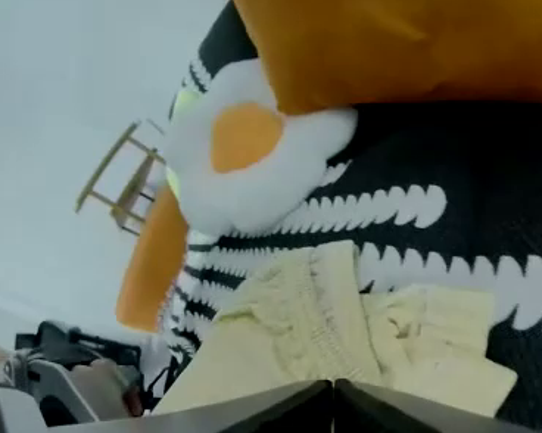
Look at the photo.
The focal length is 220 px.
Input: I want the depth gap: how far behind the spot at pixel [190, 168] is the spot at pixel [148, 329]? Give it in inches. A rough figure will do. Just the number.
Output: 9
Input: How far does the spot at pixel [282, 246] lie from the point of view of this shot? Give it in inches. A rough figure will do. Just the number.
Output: 12
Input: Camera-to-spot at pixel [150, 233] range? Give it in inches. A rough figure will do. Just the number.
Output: 29
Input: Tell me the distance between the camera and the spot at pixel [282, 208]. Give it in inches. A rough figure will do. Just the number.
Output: 13
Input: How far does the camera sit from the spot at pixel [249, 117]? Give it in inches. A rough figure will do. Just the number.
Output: 15
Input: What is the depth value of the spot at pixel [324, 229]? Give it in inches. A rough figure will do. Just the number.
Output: 10
